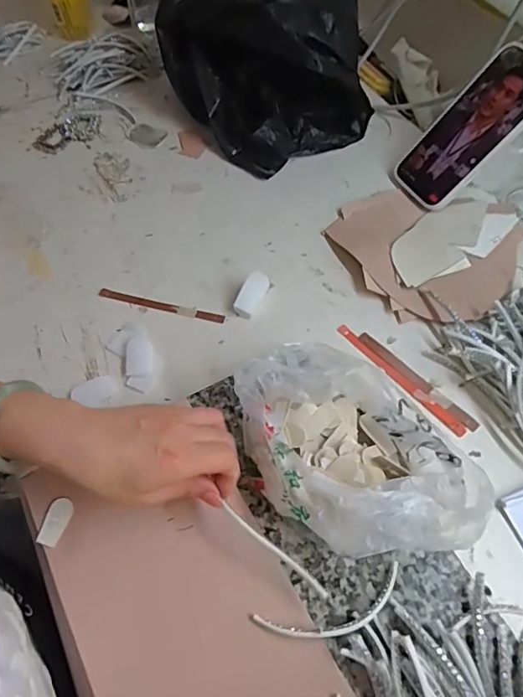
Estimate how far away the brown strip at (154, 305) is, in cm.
53.2
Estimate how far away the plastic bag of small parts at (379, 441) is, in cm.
38.4
